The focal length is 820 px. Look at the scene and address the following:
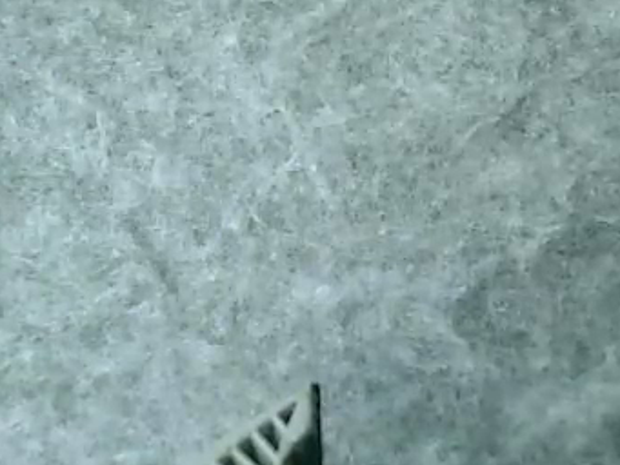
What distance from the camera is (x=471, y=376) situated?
0.155 metres

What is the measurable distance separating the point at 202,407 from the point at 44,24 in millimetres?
98

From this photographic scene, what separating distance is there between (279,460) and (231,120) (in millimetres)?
93

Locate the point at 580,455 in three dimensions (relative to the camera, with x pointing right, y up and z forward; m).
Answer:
(0.050, -0.042, 0.146)

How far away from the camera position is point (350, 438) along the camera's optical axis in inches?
6.05

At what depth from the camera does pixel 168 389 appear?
0.535ft

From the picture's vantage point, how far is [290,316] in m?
0.165

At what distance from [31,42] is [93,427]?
0.090m

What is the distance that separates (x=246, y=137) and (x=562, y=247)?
0.071m

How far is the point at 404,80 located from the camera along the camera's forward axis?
0.182 m

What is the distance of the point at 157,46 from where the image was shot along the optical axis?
0.639 ft

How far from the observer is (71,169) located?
0.608 feet

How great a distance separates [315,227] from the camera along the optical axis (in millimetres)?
172

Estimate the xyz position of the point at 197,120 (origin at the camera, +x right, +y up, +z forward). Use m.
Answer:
(-0.024, 0.024, 0.185)

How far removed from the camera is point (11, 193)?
0.607ft

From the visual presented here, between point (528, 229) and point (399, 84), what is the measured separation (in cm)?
4.4

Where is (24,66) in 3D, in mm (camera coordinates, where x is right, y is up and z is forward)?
(-63, 36, 198)

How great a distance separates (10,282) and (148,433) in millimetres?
44
